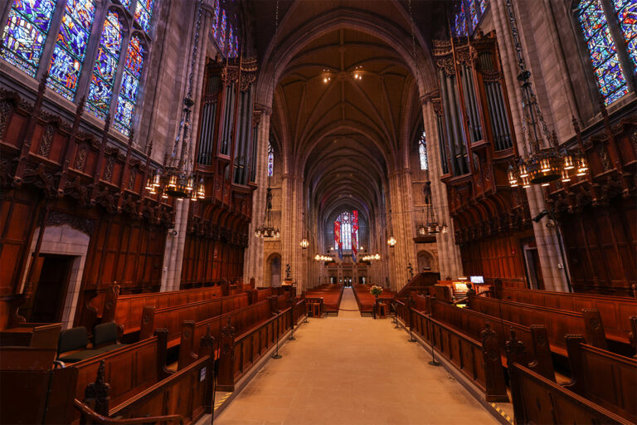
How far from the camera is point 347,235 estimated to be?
50.9m

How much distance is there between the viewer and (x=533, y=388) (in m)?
2.52

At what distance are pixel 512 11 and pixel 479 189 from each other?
5.46 metres

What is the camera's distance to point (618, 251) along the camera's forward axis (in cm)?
553

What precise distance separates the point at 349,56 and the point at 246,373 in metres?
20.3

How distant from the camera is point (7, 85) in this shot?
4520mm

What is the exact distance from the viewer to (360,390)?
3.87 meters

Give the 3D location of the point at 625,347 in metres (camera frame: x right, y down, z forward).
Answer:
(4.59, 2.01, 3.93)

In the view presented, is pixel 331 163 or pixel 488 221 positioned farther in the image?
pixel 331 163

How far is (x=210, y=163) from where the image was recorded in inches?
393

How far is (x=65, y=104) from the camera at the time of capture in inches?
219

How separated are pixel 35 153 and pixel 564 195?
37.5ft

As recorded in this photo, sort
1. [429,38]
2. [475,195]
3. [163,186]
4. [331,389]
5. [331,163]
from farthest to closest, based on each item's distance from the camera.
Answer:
[331,163] → [429,38] → [475,195] → [163,186] → [331,389]

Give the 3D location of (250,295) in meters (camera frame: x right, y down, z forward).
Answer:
(-2.16, 2.64, 8.32)

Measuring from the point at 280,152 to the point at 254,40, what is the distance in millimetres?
9015

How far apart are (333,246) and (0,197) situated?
47.9m

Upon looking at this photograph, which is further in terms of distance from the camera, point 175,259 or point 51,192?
point 175,259

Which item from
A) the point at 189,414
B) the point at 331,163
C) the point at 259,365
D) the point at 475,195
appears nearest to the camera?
the point at 189,414

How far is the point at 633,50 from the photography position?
5.70m

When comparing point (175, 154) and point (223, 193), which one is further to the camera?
point (223, 193)

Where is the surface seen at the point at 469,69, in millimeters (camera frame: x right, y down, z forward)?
(5917, -5592, 10281)

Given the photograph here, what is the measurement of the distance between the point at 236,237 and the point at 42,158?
304 inches

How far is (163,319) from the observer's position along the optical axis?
4.75m
